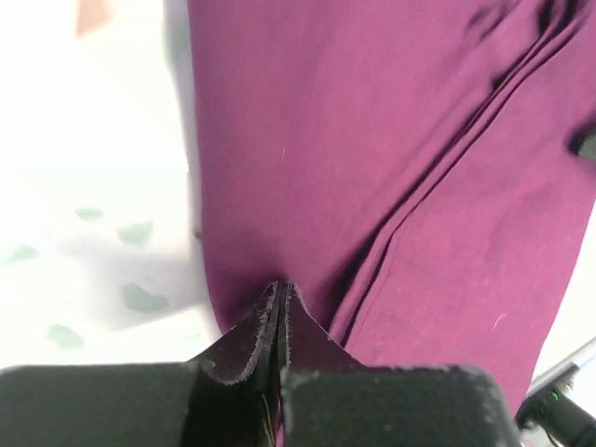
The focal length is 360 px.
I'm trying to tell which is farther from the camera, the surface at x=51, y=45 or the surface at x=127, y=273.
I think the surface at x=127, y=273.
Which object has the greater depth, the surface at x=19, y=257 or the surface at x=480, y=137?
Farther: the surface at x=480, y=137
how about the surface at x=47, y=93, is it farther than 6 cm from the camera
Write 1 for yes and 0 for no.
1
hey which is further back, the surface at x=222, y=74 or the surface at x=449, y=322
The surface at x=449, y=322, it's more distant.
